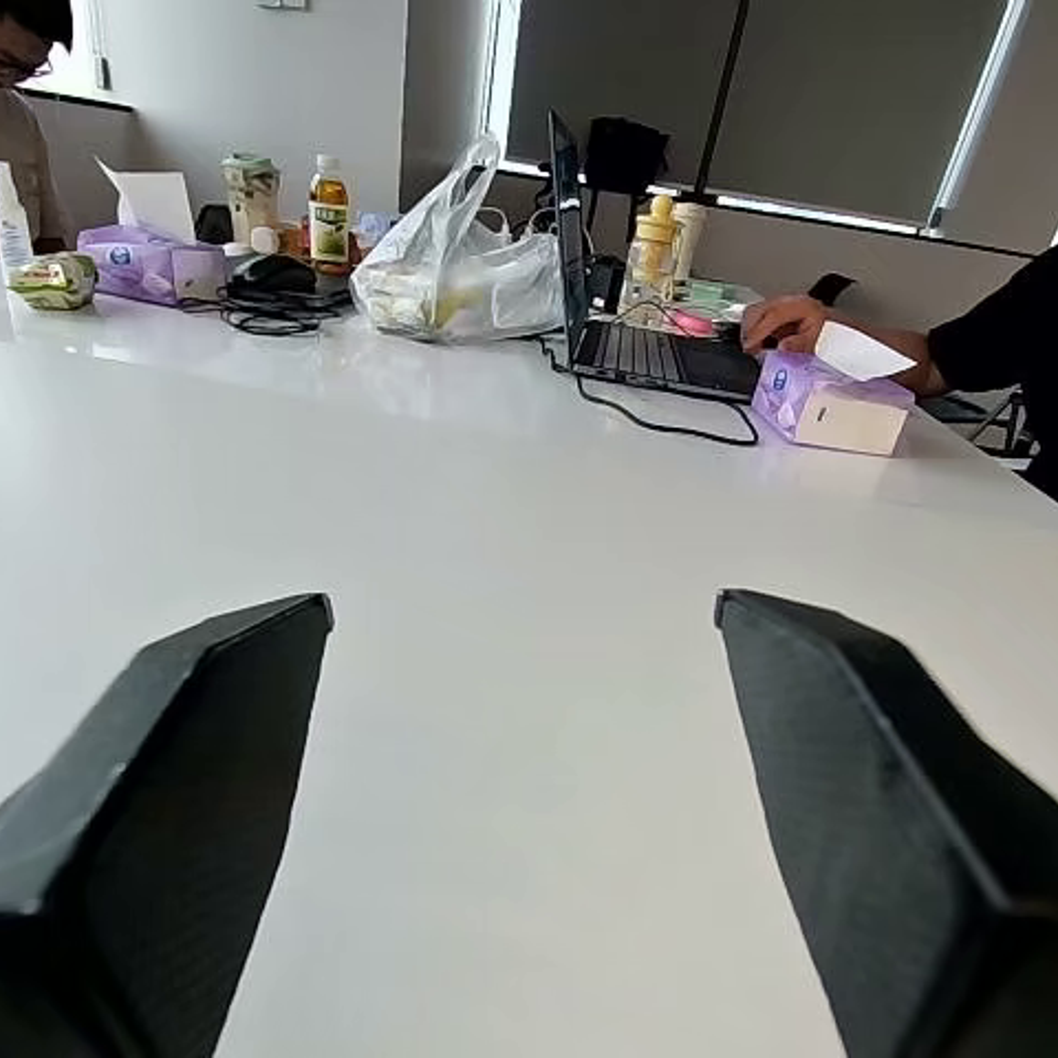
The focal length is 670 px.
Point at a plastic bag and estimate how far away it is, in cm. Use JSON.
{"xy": [444, 276], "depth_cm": 78.4}
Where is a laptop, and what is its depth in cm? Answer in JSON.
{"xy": [627, 353], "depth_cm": 82.8}
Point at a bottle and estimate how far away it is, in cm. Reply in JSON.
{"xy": [327, 188], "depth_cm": 97.4}
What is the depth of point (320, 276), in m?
0.968
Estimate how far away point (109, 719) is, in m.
0.063
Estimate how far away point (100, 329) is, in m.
0.606
